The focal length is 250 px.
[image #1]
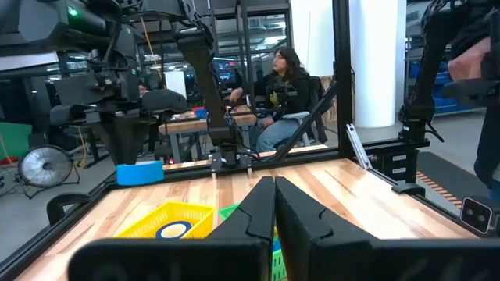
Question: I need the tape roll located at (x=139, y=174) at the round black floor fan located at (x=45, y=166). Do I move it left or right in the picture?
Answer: left

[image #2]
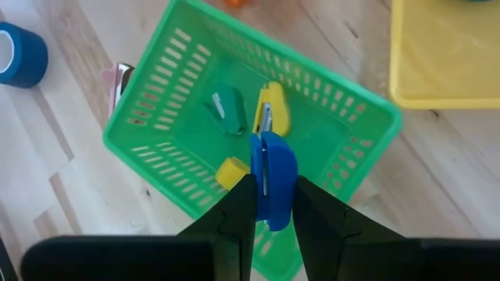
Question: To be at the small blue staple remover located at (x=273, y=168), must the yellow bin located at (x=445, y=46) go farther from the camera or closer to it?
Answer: closer

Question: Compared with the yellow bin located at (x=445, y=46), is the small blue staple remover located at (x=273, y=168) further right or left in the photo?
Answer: left

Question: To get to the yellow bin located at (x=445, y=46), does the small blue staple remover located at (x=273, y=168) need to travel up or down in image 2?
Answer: up

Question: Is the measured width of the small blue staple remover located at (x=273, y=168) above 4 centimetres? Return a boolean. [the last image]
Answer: false

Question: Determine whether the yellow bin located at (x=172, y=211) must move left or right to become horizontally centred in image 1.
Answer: right

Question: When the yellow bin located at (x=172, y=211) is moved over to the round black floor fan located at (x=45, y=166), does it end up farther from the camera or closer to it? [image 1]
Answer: farther

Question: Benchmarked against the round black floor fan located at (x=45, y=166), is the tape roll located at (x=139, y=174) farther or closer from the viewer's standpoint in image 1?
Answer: closer

